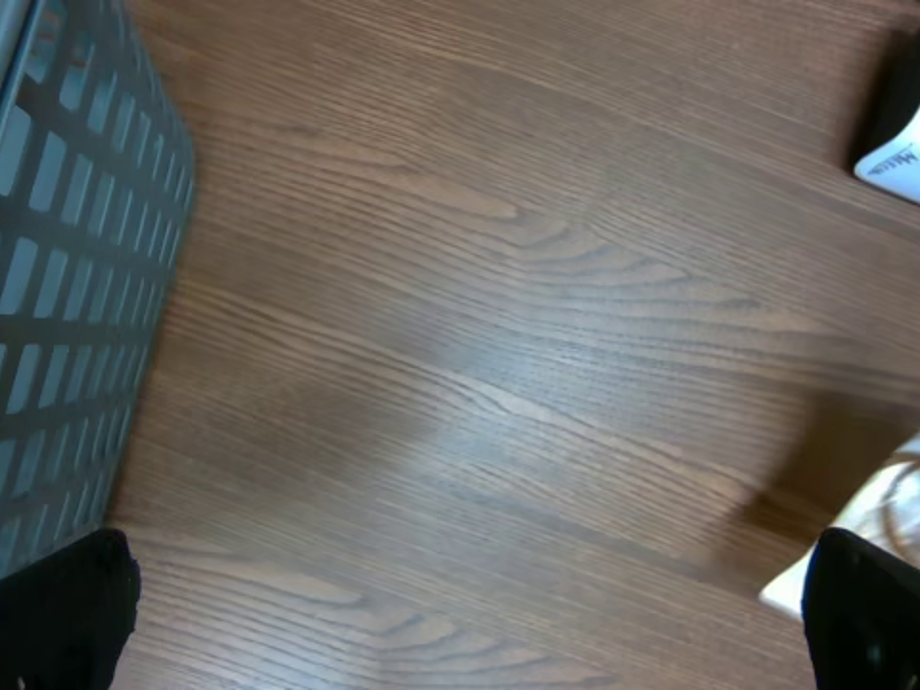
the grey slatted basket at x=8, y=209 alignment move from the tool axis: left 133 mm, then up 26 mm
end effector approach distance the grey slatted basket at x=8, y=209: 118 mm
